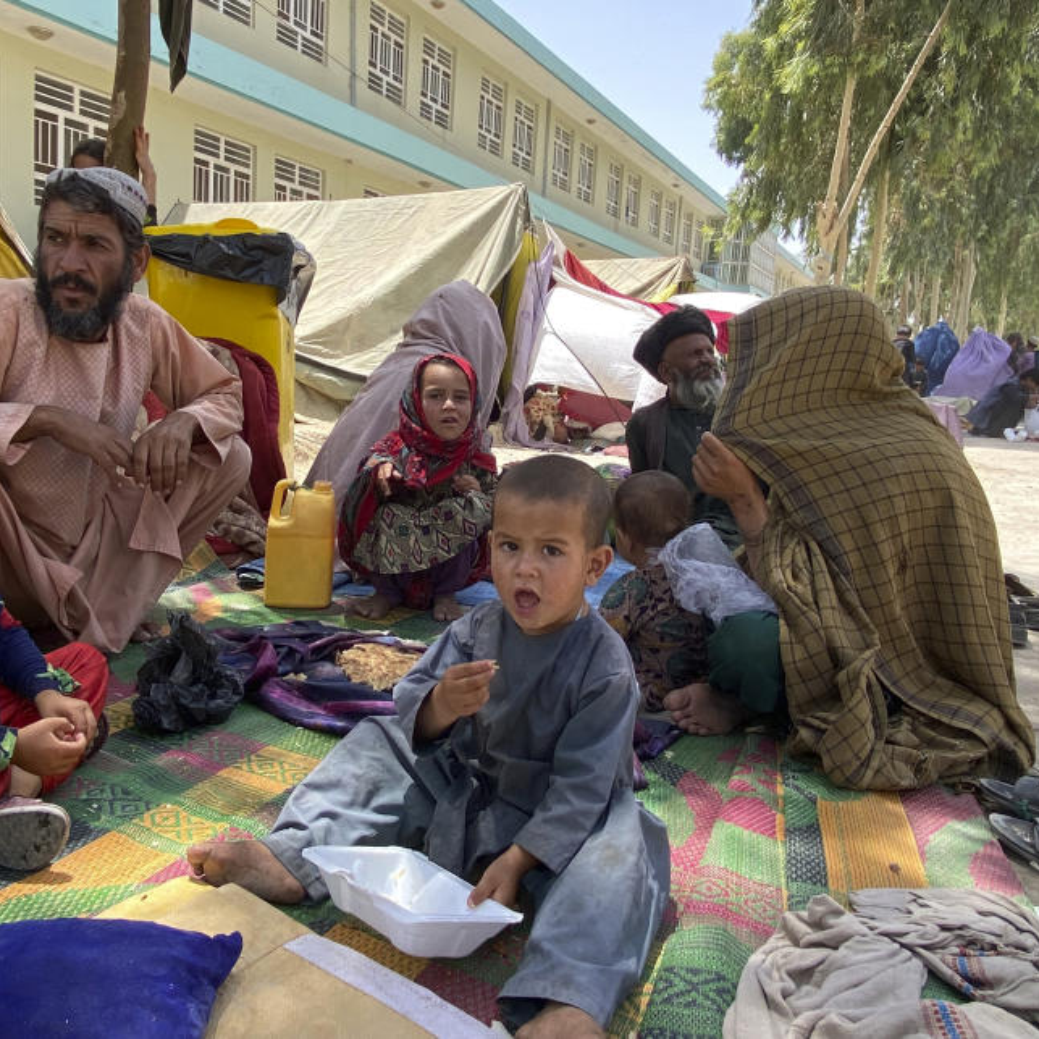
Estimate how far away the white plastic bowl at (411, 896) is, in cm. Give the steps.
Edges: (304, 849), (474, 952)
Real span ≈ 34.0 cm
Span in pixels = √((474 - 304)² + (952 - 849)²) = 199 px
Focal length ≈ 930 px
Distance = focal length × real span / span in pixels = 930 × 34.0 / 199 = 158.9 cm
